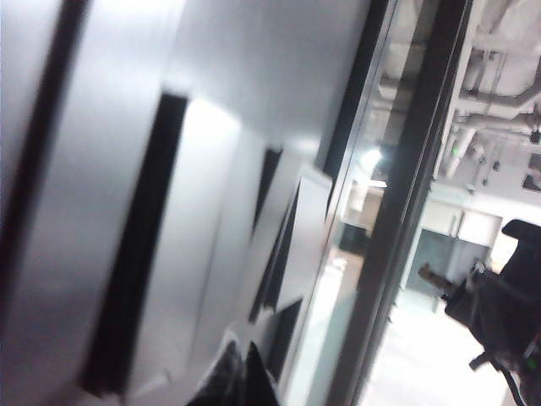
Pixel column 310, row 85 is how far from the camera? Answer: Its depth is about 23.5 centimeters.
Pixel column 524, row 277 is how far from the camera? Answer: Its depth is about 36.1 centimeters.
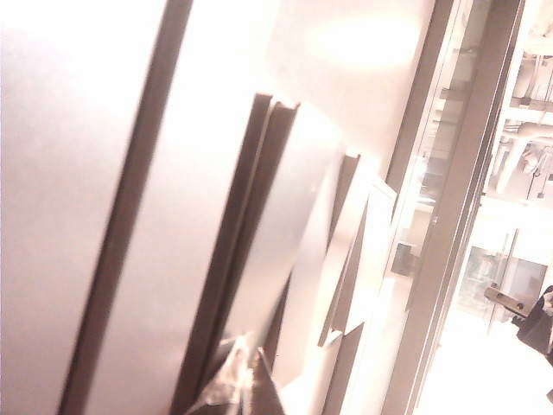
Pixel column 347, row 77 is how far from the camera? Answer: Its depth is about 18.4 centimeters.
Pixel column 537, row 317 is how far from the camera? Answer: Its depth is about 34.8 centimeters.
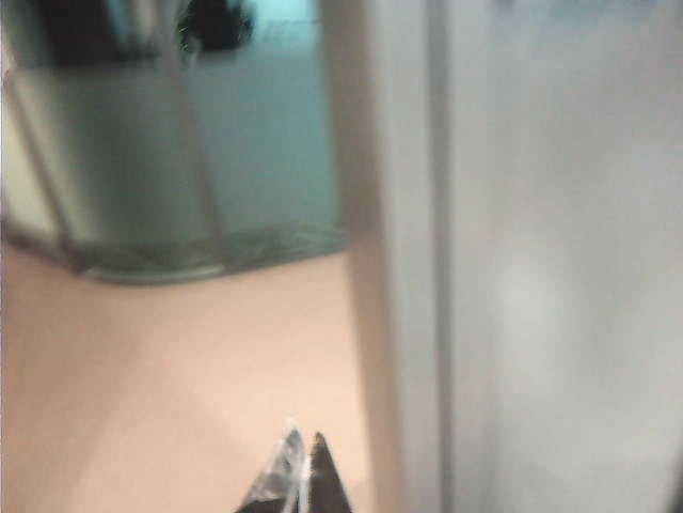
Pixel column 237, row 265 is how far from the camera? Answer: Its depth is about 280.5 centimeters.
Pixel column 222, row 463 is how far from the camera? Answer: Its depth is about 160.7 centimeters.
